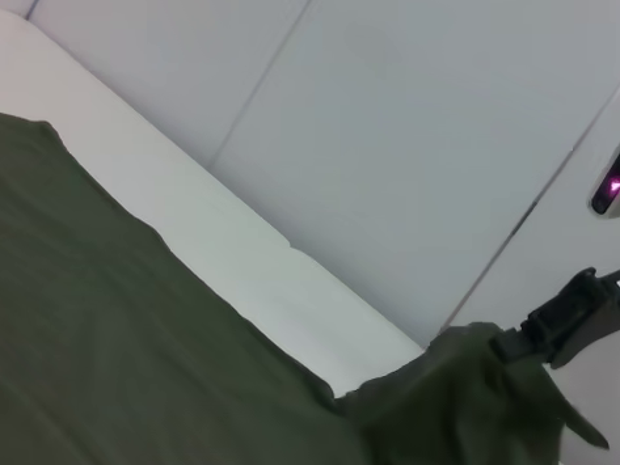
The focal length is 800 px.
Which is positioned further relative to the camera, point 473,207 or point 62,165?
point 473,207

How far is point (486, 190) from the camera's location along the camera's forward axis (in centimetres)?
89.6

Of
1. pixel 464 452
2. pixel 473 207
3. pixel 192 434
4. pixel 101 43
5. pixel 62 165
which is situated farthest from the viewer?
pixel 101 43

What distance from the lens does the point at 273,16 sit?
101.1 cm

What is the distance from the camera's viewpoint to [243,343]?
57.8 centimetres

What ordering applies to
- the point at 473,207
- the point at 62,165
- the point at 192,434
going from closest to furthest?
the point at 192,434
the point at 62,165
the point at 473,207

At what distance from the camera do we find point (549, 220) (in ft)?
2.849

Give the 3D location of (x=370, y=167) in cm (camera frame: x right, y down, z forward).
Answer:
(7.2, -7.9, 95.3)

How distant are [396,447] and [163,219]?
32.1cm

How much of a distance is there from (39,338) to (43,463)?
3.96 inches

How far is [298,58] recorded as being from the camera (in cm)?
99.5

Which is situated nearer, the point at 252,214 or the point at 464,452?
the point at 464,452

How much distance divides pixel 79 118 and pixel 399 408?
51.8cm

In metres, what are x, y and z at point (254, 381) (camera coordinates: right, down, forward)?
(-0.037, 0.100, 0.534)

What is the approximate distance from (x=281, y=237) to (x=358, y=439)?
1.421ft

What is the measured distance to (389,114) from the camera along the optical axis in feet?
3.099

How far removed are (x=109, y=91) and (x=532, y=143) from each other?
0.562 m

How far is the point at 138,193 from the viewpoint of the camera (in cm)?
77.5

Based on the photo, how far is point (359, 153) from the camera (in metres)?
0.959

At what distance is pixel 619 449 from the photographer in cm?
83.2

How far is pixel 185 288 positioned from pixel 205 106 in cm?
48.4

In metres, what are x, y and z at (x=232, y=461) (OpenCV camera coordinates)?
(-0.042, 0.125, 0.440)

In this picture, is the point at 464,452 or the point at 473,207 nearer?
the point at 464,452
